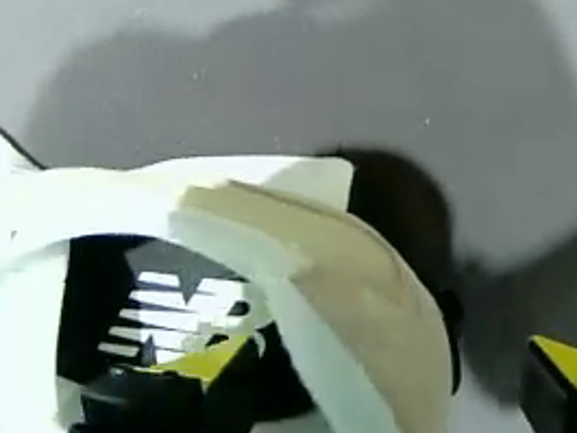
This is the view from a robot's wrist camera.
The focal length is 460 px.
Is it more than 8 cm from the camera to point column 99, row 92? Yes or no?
Yes
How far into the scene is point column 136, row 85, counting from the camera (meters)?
0.168
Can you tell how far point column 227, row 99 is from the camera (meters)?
0.167
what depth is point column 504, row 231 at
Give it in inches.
6.6
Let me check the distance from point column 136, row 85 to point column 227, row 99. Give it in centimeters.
3.8
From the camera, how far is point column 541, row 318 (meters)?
0.172
